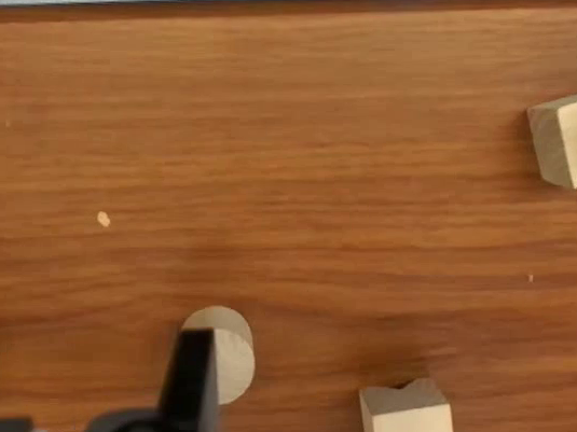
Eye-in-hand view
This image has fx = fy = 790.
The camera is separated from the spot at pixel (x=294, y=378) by 322 mm.
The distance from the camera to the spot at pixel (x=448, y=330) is 322 mm.
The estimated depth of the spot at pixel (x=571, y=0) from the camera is 304 mm.
